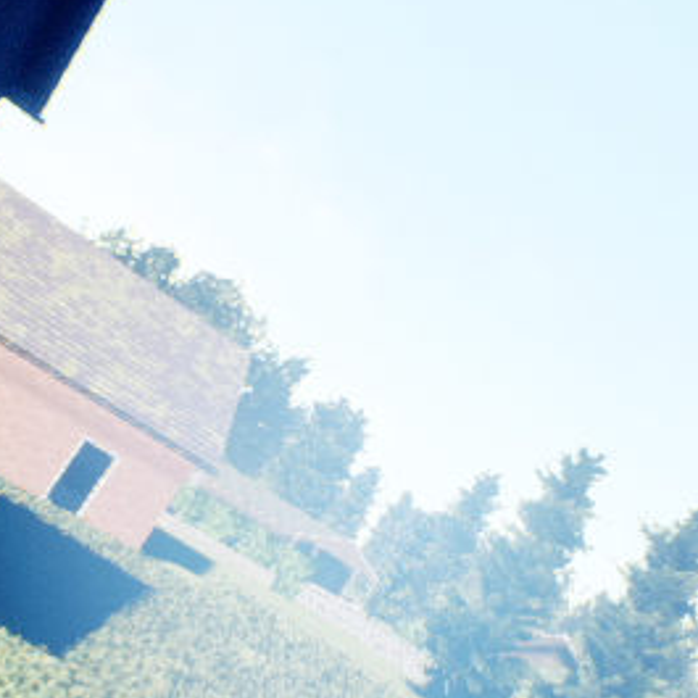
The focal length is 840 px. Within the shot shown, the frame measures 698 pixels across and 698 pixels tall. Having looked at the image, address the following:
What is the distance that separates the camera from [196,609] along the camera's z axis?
20.5 meters

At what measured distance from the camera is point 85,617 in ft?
46.0

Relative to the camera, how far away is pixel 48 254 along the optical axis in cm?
2885

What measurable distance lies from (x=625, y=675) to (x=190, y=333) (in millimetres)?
18991

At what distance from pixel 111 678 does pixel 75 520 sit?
1339 cm

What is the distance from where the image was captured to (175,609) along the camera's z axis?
19272 mm

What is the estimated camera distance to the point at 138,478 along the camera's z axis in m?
26.2

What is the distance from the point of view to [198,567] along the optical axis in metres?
30.9

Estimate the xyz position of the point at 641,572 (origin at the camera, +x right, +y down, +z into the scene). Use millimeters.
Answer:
(9630, 7400, 26168)

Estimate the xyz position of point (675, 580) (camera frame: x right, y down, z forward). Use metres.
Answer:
(10.83, 7.71, 26.22)

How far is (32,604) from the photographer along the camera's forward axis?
13.0 metres

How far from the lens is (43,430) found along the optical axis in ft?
83.1

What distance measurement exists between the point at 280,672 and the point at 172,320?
49.8 feet

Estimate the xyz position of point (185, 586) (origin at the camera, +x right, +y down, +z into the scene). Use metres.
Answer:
(-4.57, 6.87, 23.89)

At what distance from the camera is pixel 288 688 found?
17742 mm

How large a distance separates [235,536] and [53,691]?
6288 cm

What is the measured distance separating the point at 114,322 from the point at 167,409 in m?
3.58
